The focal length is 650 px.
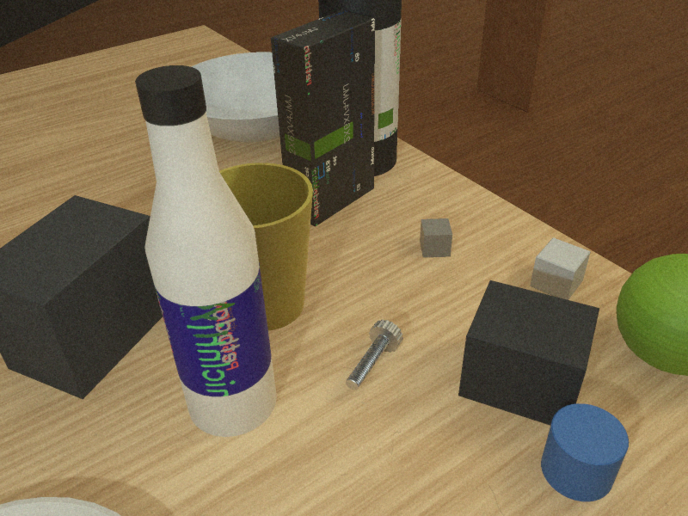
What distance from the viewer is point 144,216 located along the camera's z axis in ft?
1.52

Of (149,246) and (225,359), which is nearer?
(149,246)

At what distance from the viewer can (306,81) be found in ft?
1.68

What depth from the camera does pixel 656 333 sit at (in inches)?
16.48

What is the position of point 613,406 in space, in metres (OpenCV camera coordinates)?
(0.180, 0.099, 0.434)

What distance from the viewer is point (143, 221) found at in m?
0.46

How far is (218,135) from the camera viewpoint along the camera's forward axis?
2.288 ft

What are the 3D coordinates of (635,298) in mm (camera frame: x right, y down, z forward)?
(194, 27, 432)

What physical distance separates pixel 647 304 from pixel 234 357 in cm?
26.7

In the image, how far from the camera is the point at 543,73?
2579 millimetres

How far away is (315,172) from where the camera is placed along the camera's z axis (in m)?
0.57

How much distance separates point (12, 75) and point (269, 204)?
23.77 inches

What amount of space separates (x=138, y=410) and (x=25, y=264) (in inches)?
4.79

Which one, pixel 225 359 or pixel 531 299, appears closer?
pixel 225 359

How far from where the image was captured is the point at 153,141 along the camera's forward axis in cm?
31.0

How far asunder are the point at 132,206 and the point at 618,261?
1.36 meters

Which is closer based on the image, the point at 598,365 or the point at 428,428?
the point at 428,428

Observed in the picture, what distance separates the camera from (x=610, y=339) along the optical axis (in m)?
0.48

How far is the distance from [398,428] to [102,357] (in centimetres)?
21.1

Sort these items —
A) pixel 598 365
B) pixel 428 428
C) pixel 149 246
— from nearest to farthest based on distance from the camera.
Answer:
pixel 149 246 < pixel 428 428 < pixel 598 365

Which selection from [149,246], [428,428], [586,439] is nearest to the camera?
[149,246]

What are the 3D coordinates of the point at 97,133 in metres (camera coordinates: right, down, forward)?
(-0.287, -0.145, 0.757)

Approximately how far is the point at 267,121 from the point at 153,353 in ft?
0.95
